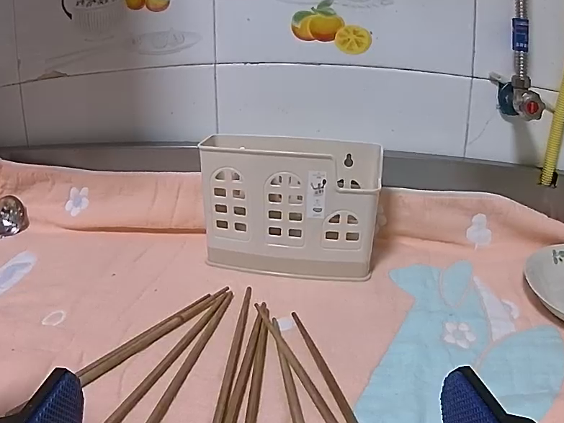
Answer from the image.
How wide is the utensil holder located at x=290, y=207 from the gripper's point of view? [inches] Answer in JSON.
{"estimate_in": 7.4}
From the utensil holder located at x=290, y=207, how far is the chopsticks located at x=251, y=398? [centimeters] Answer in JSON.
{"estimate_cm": 21.0}
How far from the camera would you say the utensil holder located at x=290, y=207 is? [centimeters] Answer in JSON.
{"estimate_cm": 46.1}
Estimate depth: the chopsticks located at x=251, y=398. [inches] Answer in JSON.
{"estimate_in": 12.9}
